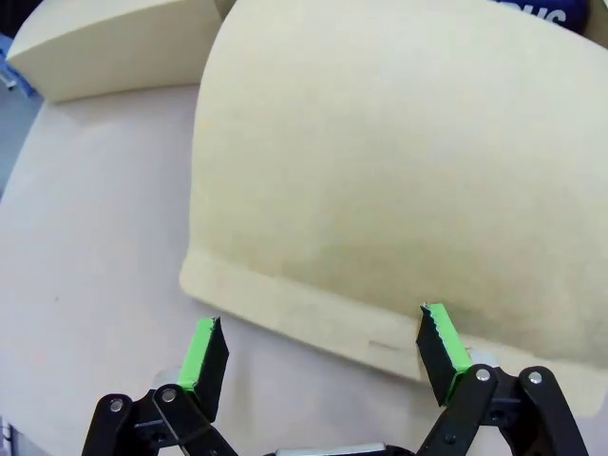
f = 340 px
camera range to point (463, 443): 2.5 inches
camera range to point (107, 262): 8.3 inches
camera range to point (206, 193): 6.4 inches
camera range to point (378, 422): 6.3 inches
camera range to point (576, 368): 4.2 inches
